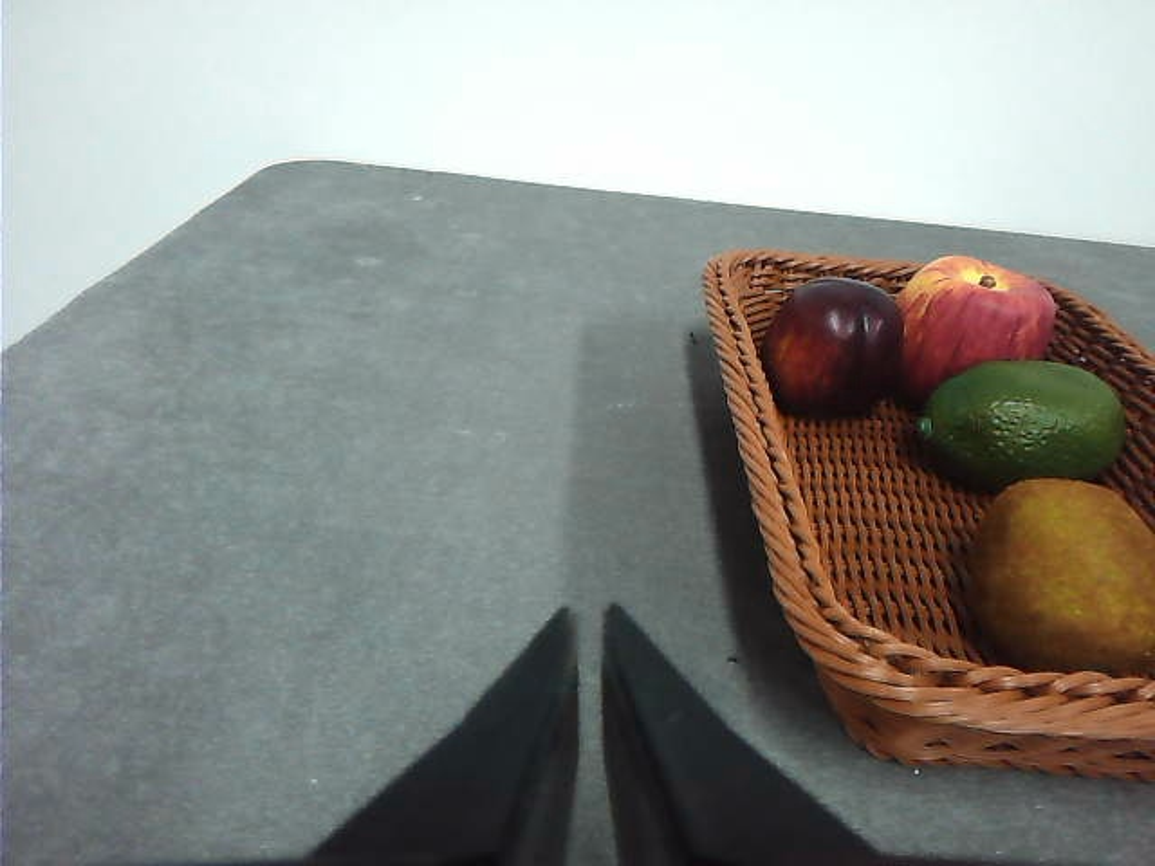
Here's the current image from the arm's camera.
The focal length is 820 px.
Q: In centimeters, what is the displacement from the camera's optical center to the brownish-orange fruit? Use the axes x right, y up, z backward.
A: (13.9, -4.1, -24.2)
